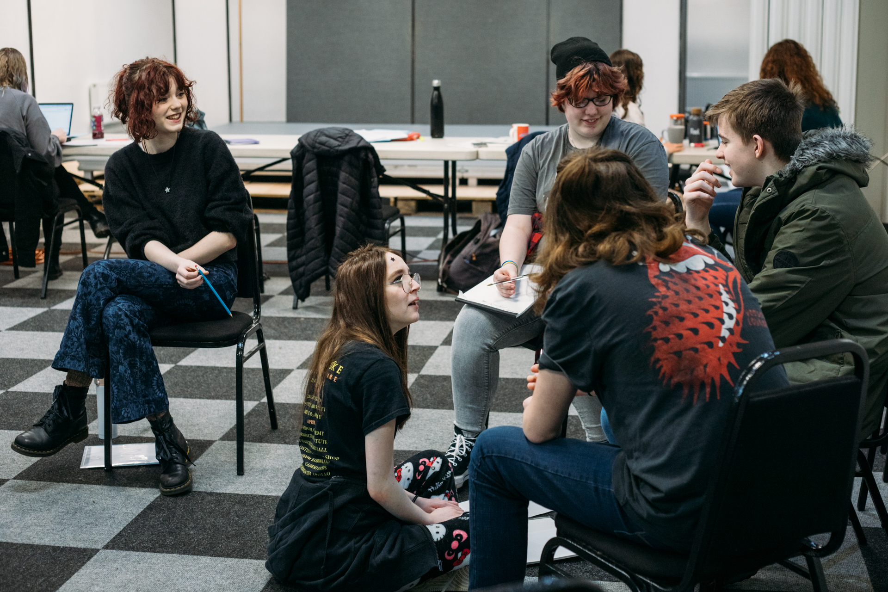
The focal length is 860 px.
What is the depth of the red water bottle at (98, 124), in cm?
517.2
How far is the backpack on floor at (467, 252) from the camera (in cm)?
372.7
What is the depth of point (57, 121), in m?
5.227
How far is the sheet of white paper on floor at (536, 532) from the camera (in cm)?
194.2
